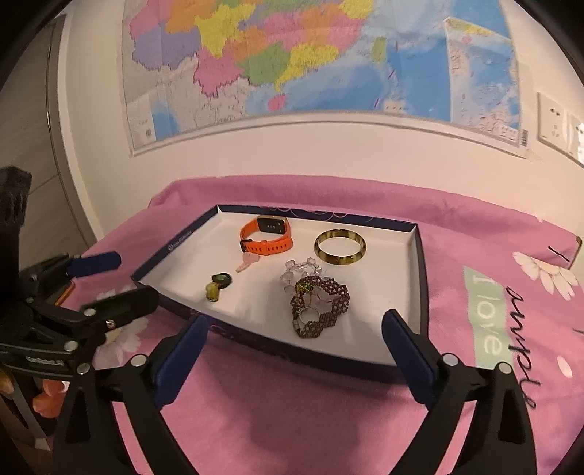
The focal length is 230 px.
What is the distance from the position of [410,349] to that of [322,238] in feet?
0.689

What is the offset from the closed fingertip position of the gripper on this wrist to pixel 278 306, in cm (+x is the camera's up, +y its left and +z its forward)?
(-1.4, 1.5, 7.6)

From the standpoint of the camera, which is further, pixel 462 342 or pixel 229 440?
pixel 462 342

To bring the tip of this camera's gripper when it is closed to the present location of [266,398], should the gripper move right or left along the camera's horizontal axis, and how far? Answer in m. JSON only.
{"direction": "left", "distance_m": 0.020}

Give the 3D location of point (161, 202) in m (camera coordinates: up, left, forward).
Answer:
(0.131, 0.348, 0.507)

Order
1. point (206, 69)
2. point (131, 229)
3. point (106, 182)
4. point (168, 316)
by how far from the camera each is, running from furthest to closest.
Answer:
point (106, 182), point (131, 229), point (206, 69), point (168, 316)

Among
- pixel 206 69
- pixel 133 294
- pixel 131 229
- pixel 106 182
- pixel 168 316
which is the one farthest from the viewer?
pixel 106 182

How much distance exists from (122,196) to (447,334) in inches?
38.98

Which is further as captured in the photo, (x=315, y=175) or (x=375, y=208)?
(x=315, y=175)

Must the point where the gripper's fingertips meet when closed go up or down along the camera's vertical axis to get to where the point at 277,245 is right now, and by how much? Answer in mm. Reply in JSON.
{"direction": "up", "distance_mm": 45}

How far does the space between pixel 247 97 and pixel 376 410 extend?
0.455m

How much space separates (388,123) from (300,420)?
36.8 cm

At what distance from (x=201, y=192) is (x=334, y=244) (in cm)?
33.4

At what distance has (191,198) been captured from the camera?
0.468 meters

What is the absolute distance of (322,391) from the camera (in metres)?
0.136

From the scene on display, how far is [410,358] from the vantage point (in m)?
0.075

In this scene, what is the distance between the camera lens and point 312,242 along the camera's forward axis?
0.280 metres

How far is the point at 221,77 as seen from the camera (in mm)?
307

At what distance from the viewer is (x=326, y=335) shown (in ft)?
0.573

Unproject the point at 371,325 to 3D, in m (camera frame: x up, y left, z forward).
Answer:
(-0.062, -0.067, 0.177)

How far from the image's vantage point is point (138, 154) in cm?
50.3

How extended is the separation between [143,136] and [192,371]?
61.5 centimetres

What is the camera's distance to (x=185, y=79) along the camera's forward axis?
32.5 cm

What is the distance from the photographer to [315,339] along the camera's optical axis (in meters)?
0.174

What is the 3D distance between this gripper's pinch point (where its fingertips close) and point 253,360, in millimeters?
68

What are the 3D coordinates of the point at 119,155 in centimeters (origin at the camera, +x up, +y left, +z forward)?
(33.3, 59.8, 54.2)

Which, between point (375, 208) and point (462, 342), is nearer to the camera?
point (462, 342)
